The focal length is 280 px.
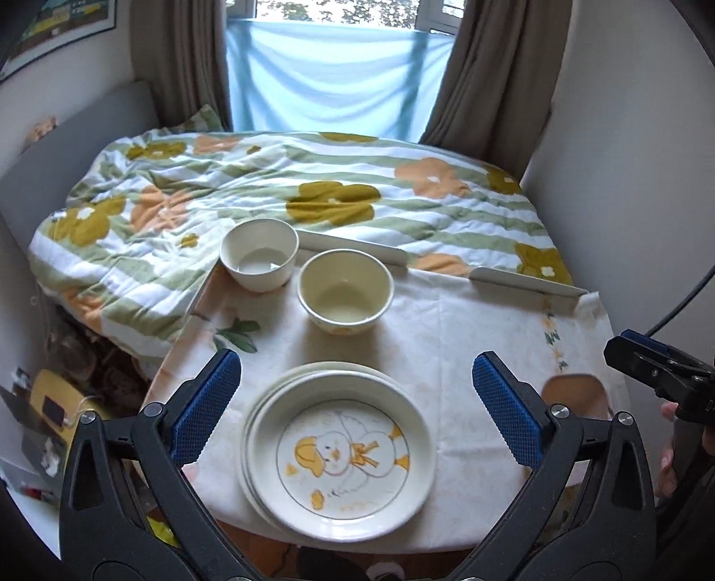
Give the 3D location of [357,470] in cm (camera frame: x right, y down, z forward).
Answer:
(-0.1, 18.7, 21.4)

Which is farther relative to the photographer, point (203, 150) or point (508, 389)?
point (203, 150)

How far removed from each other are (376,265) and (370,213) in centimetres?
47.3

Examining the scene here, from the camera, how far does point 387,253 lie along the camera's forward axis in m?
0.405

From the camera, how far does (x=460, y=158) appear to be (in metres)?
1.116

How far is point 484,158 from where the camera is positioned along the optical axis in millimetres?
1274

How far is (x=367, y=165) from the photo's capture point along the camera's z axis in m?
0.975

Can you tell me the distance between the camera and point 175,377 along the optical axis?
0.849 ft

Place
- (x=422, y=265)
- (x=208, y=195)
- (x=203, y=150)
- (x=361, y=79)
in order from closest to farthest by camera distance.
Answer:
(x=422, y=265), (x=208, y=195), (x=203, y=150), (x=361, y=79)

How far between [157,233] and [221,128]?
0.910m

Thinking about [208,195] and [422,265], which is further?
[208,195]

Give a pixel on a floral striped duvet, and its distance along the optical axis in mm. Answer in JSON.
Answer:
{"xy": [312, 191], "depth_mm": 822}

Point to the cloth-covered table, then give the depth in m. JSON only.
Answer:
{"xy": [469, 322], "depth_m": 0.365}

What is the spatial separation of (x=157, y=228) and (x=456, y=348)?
0.869 meters

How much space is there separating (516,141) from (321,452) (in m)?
1.484

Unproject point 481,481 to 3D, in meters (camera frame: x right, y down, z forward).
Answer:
(0.137, 0.230, 0.218)

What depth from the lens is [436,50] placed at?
0.997 meters

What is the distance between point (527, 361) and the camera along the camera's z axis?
33.0 centimetres

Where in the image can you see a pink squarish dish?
(577, 393)

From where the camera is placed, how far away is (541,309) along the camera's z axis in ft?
1.294
